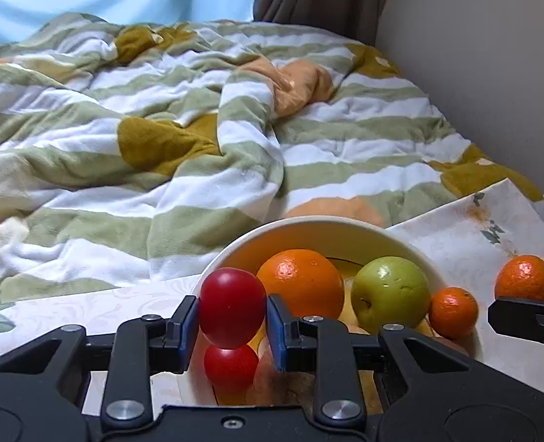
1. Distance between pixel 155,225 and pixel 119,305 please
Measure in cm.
~23.6 cm.
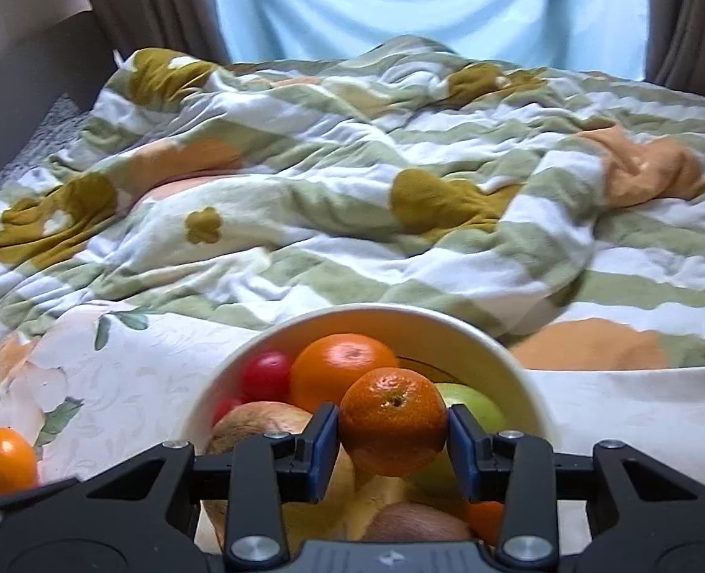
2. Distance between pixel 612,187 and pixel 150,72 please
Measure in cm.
~97.6 cm.
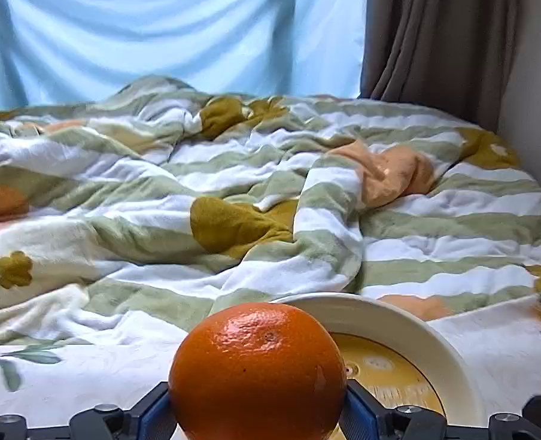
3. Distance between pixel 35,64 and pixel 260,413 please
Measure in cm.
~149.3 cm.
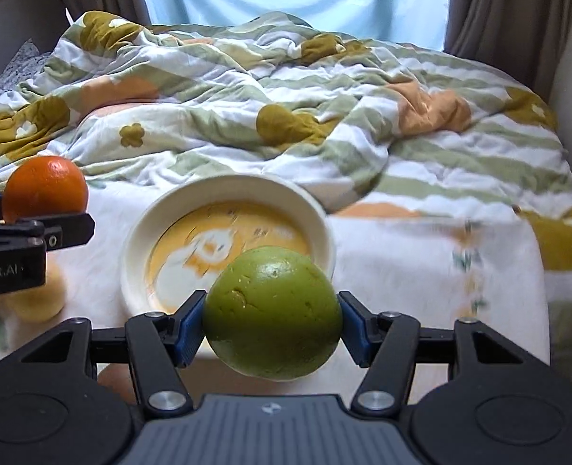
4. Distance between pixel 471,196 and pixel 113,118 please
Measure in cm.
~79.8 cm.
